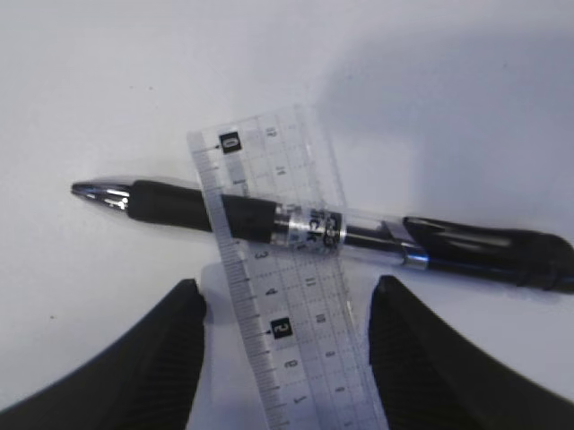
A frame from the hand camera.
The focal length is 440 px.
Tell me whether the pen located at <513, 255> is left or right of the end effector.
Pretty sure it's right.
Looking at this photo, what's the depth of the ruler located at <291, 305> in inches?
Roughly 4.9 inches.
